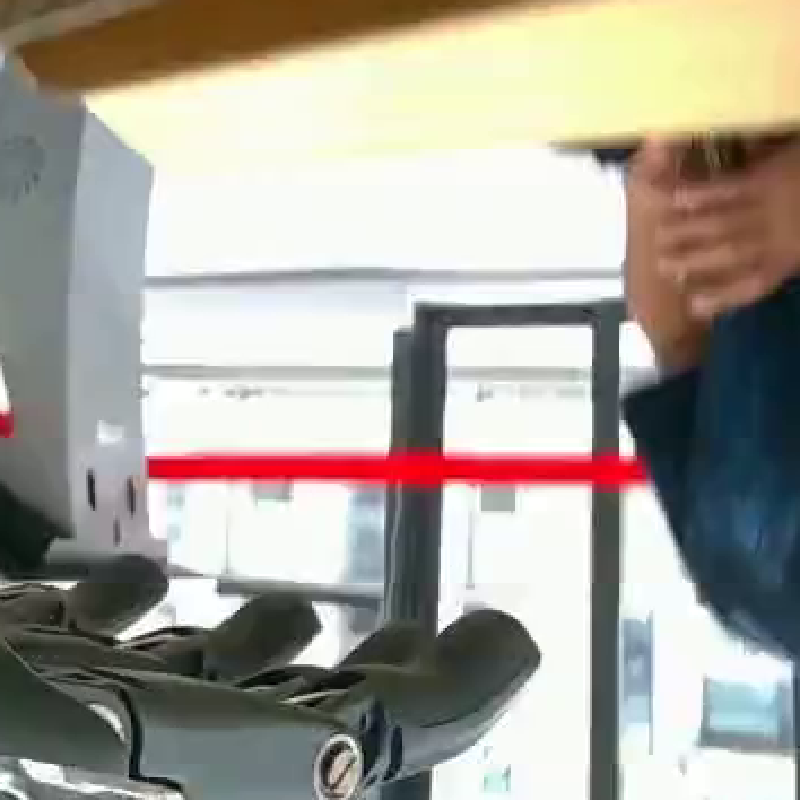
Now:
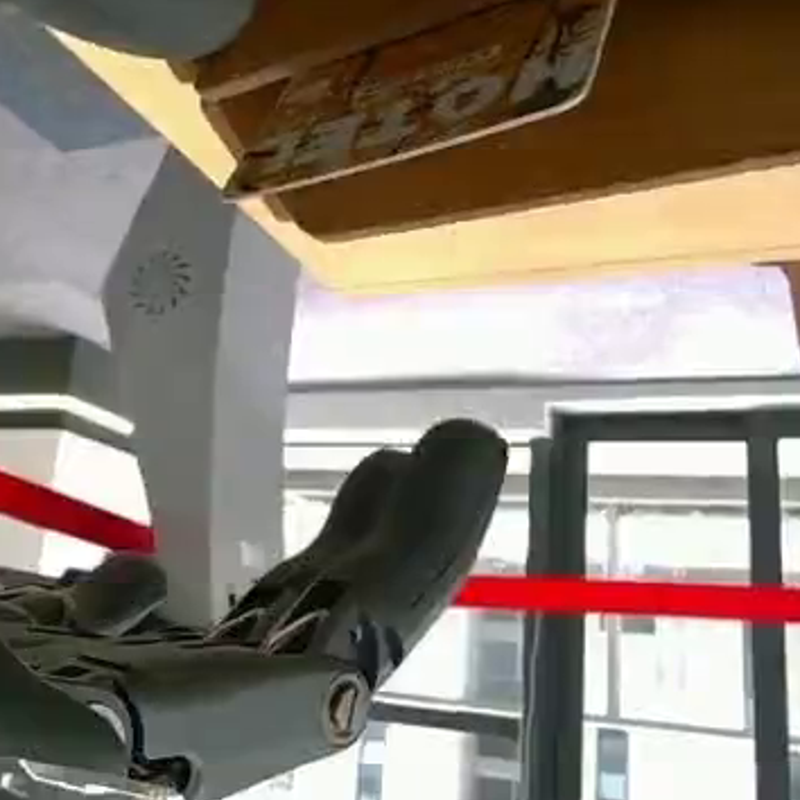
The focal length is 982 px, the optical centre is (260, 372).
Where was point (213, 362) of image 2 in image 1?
[70, 250]
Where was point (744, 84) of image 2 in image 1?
out of view
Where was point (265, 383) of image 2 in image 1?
[122, 275]
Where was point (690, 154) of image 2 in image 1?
[325, 24]
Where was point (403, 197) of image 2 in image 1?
[117, 60]
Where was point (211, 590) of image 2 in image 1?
[68, 473]
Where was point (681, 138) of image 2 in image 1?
[320, 12]
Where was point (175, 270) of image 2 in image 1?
[30, 157]
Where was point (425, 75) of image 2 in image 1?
out of view
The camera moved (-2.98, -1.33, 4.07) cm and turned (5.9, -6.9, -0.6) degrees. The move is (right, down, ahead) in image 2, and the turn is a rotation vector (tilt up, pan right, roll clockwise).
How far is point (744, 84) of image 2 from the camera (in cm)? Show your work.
Same point in image 1: out of view, so can't triangulate
Estimated depth ≈ 14.6 cm
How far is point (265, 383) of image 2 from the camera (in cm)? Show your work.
Same point in image 1: (122, 275)
Lens distortion: small
Without the rotation = (122, 275) rotated by (-5.9, 6.9, 0.6) degrees = (242, 376)
Disparity in x = 242 - 265 = -23 px
Pixels from centre = 242 - 260 = -18 px
Depth = (focal length × move right - pixels from centre × move ahead) / disparity = (982 × (-2.98) - (-18) × 4.07) / (-23) = (-2926.36 - (-73.26)) / (-23) = -2853.1 / (-23) = 124.0 cm
